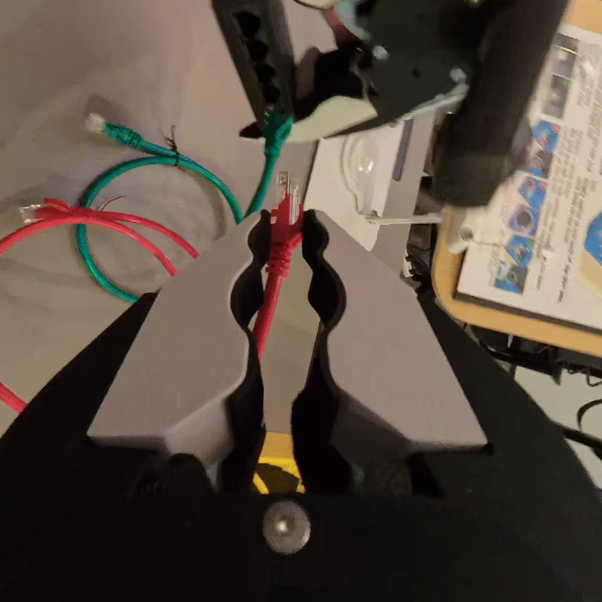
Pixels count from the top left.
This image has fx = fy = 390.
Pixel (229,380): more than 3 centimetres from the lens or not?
yes
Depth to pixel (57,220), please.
Pixel (57,220) has a depth from the camera of 24.6 centimetres.
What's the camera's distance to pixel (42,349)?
Pixel (42,349) lies at roughly 28.1 centimetres from the camera.
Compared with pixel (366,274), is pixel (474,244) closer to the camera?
no
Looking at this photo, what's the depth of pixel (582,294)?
The camera sees pixel (582,294) at a depth of 39.0 centimetres.
